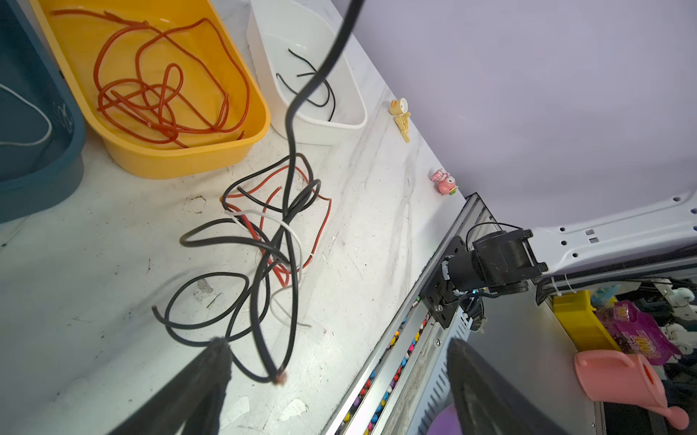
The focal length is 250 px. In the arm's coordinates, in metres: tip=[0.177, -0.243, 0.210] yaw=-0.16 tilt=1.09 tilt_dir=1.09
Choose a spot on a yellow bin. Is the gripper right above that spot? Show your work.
Yellow bin: at (180, 161)
Going straight down, the gripper lands at: (232, 365)
Offset right in the picture: about -0.091 m
Offset up in the picture: about 0.157 m
Picture right, in the arm's axes = (cos(yaw), sin(yaw)) = (cos(-0.16), sin(-0.16)) = (0.987, -0.159)
Picture up, in the arm's axes = (-sin(yaw), cos(yaw)) = (0.159, 0.987)
Move = offset right * picture right + offset up * picture up = -0.091 * (0.987, -0.159) + 0.157 * (0.159, 0.987) = (-0.065, 0.169) m
Goal = tip + move = (0.177, -0.243) + (-0.065, 0.169) = (0.112, -0.074) m
Length of the move = sqrt((-0.065)^2 + 0.169^2) = 0.181 m
Lined up (within 0.02 m)? 0.181 >= 0.02, so no
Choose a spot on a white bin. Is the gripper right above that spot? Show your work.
White bin: at (320, 131)
Going straight down, the gripper lands at: (232, 365)
Offset right in the picture: about 0.054 m
Offset up in the picture: about 0.281 m
Picture right, in the arm's axes = (cos(yaw), sin(yaw)) = (cos(-0.16), sin(-0.16)) = (0.987, -0.159)
Picture up, in the arm's axes = (-sin(yaw), cos(yaw)) = (0.159, 0.987)
Move = offset right * picture right + offset up * picture up = 0.054 * (0.987, -0.159) + 0.281 * (0.159, 0.987) = (0.098, 0.269) m
Goal = tip + move = (0.177, -0.243) + (0.098, 0.269) = (0.275, 0.026) m
Length of the move = sqrt(0.098^2 + 0.269^2) = 0.286 m
Lined up (within 0.02 m)? 0.286 >= 0.02, so no
